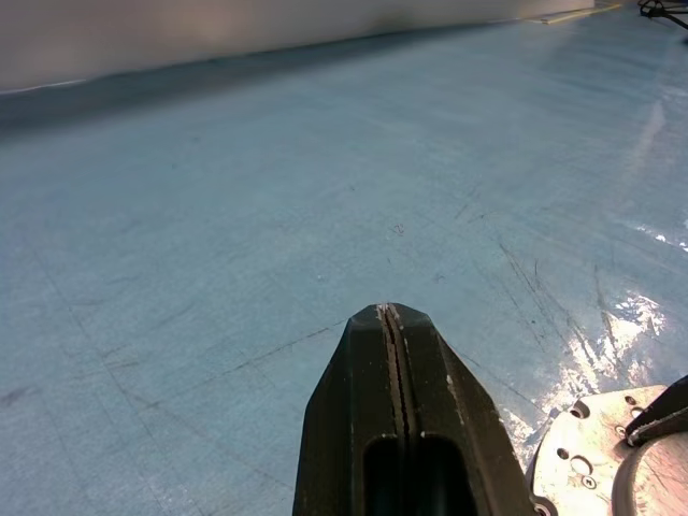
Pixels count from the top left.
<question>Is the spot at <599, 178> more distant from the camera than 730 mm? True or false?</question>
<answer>false</answer>
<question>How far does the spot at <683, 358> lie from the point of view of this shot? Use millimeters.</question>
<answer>196 mm</answer>
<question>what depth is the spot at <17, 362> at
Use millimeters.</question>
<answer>181 mm</answer>
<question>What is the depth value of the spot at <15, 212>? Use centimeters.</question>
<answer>26.9 cm</answer>
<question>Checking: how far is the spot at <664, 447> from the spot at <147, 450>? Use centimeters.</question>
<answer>17.6 cm</answer>
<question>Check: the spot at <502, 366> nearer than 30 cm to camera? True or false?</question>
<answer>true</answer>
